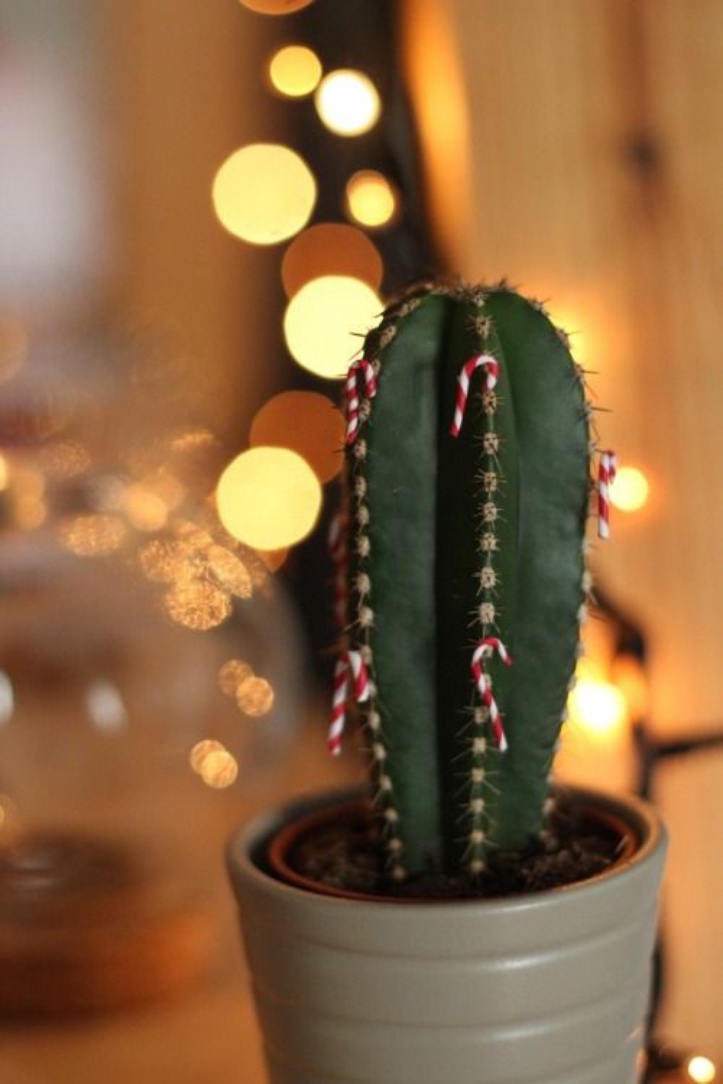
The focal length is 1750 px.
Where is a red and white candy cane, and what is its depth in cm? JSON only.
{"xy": [483, 682], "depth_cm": 38.9}
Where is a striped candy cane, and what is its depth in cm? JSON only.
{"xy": [339, 565], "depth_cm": 45.2}
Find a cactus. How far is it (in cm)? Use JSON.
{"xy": [463, 568], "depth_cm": 38.9}
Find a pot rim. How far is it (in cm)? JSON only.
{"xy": [318, 801], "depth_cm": 46.5}
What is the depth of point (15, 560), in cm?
67.7
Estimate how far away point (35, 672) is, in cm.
69.3
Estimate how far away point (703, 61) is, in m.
0.503
